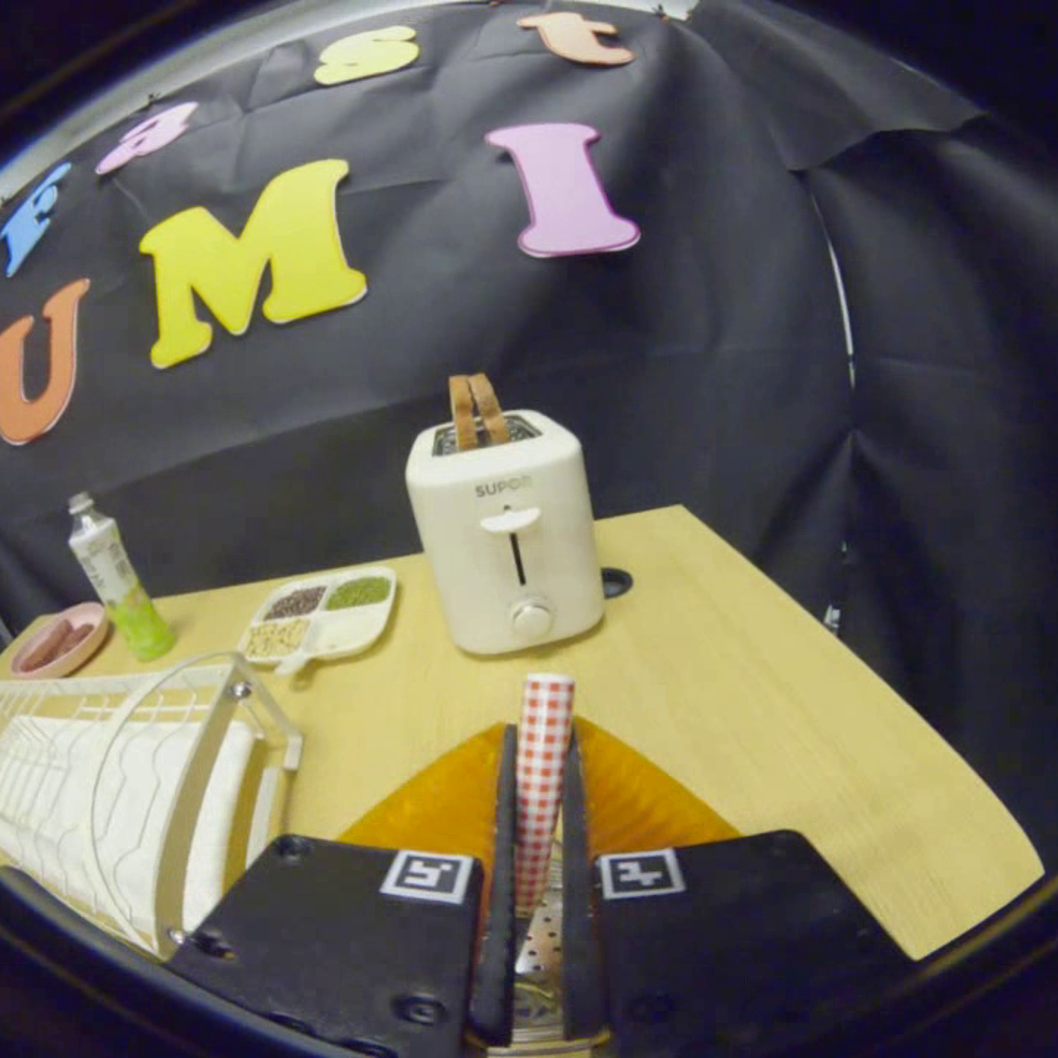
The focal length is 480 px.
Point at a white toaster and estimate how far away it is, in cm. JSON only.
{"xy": [506, 553], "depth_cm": 31.7}
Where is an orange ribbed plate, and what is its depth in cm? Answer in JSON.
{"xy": [431, 807], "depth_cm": 9.0}
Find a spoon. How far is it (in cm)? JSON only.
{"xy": [544, 735], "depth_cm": 11.5}
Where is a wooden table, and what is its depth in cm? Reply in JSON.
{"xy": [791, 735], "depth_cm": 23.6}
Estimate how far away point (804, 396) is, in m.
0.60
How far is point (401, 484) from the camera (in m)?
0.60
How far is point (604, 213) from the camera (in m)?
0.48
